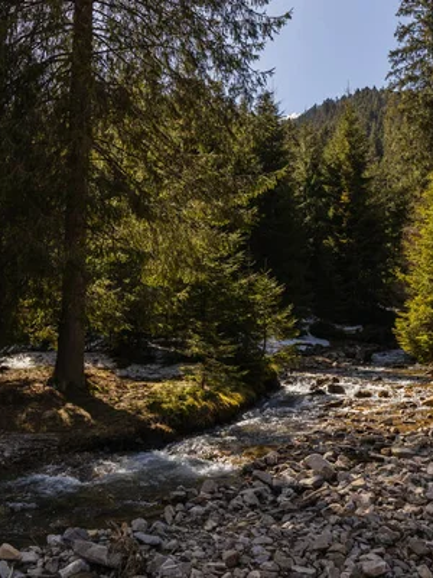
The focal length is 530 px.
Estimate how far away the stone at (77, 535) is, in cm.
579.7
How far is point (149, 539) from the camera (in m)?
5.600
